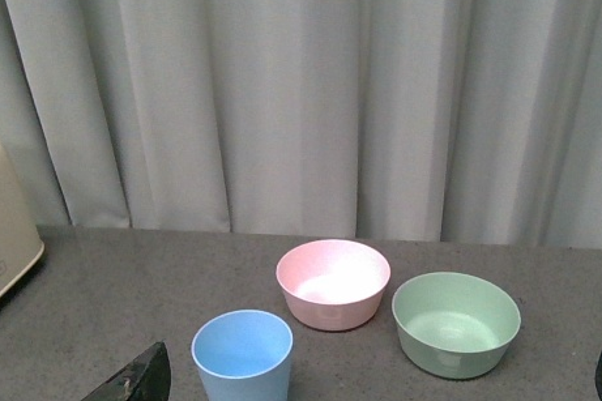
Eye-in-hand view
Projected onto the approach axis, the distance from the fingertips to the blue cup comes to 254mm.
The left/right gap between the gripper fingers and the blue cup measures 83mm left.
